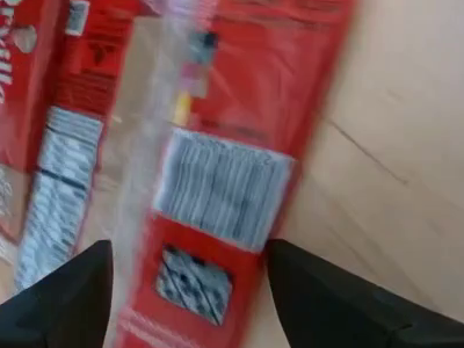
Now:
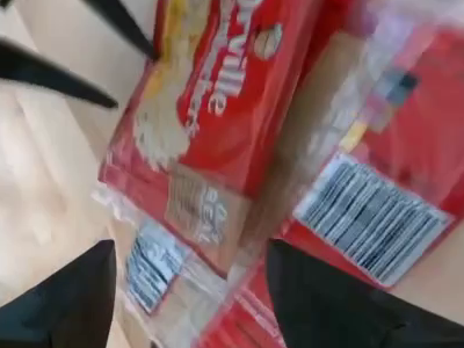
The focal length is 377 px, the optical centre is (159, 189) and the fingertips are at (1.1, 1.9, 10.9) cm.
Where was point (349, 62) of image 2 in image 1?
[156, 40]
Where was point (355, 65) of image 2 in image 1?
[162, 41]
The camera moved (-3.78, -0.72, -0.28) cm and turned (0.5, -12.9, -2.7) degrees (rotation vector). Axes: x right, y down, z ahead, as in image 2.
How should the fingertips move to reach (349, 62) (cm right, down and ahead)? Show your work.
Match in image 1: (156, 40)
Lens distortion: small
With the camera's turn undone = (156, 40) rotated by (-0.5, 12.9, 2.7) degrees = (249, 42)
Parallax in x = 249 - 349 = -100 px
Pixels from centre = 249 - 159 = 90 px
Depth = (focal length · move right - pixels from centre · move ahead) / parallax = (377 · (-3.78) - 90 · (-0.28)) / (-100) = (-1425.06 - (-25.2)) / (-100) = -1399.86 / (-100) = 14.0 cm
Right of the camera ≈ 7.2 cm
Down from the camera ≈ -4.8 cm
From the fingertips = (right, down, depth) - fingertips = (7.2, -4.8, 14.0) - (1.1, 1.9, 10.9) = (6.1, -6.7, 3.1) cm
Between the fingers? no
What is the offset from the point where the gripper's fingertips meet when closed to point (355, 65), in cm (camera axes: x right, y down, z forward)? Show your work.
Match in image 1: (162, 41)
Lens distortion: small
With the camera's turn undone = (162, 41) rotated by (-0.5, 12.9, 2.7) degrees = (256, 43)
Parallax in x = 256 - 355 = -99 px
Pixels from centre = 256 - 159 = 97 px
Depth = (focal length · move right - pixels from centre · move ahead) / parallax = (377 · (-3.78) - 97 · (-0.28)) / (-99) = (-1425.06 - (-27.16)) / (-99) = -1397.9 / (-99) = 14.1 cm
Right of the camera = (x - centre x) · depth / focal length = (355 - 159) · 14.1 / 377 = 7.3 cm
Down from the camera = (y - centre y) · depth / focal length = (65 - 189) · 14.1 / 377 = -4.6 cm
From the fingertips = (right, down, depth) - fingertips = (7.3, -4.6, 14.1) - (1.1, 1.9, 10.9) = (6.2, -6.5, 3.2) cm
Between the fingers? no
